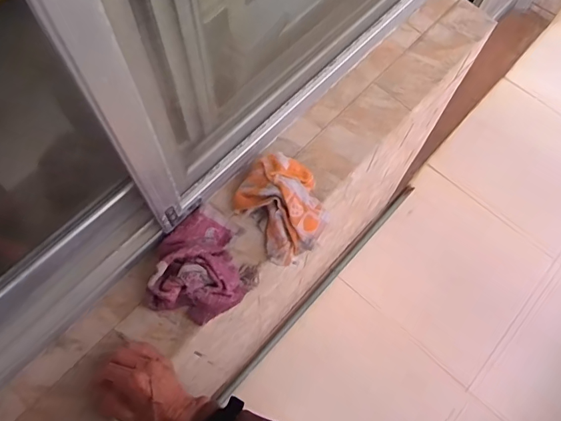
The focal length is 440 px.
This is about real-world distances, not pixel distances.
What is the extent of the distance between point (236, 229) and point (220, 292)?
0.110 meters

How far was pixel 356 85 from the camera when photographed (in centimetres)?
80.8

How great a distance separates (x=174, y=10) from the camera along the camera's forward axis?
0.427 meters

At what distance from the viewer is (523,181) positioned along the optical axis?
1.992m

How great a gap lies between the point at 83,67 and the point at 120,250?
36.0 centimetres

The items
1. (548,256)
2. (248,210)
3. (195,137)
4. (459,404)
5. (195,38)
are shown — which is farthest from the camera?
(548,256)

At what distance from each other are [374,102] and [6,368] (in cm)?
69.7

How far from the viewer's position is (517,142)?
6.829ft

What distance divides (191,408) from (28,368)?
23.7 cm

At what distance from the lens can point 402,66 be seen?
851mm

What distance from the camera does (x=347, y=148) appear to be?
77.4 cm

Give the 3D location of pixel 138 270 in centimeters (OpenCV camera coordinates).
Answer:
(-20.5, 8.7, 64.0)

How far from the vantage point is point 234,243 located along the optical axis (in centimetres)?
68.0

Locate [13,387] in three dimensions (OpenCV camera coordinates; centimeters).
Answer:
(-35.3, 23.4, 58.7)

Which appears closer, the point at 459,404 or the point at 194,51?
the point at 194,51

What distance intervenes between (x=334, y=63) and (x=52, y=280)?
0.539 m

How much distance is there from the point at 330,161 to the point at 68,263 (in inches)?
17.19

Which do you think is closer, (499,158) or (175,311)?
(175,311)

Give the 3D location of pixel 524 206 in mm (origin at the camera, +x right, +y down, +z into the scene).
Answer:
(1054, -19, 1915)

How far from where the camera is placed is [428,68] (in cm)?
85.8

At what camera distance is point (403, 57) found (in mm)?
861

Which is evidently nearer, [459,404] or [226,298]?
[226,298]

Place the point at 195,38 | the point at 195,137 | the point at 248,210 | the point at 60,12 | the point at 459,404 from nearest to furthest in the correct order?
the point at 60,12, the point at 195,38, the point at 195,137, the point at 248,210, the point at 459,404
